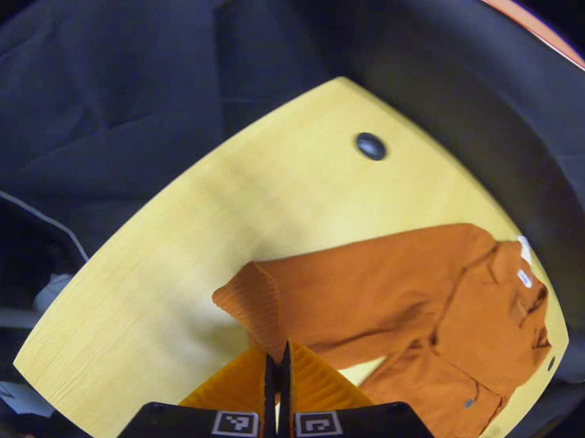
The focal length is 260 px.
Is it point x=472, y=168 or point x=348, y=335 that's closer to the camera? point x=348, y=335
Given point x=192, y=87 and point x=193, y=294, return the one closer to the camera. point x=193, y=294
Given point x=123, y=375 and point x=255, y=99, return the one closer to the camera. point x=123, y=375
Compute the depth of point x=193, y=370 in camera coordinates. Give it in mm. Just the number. 191
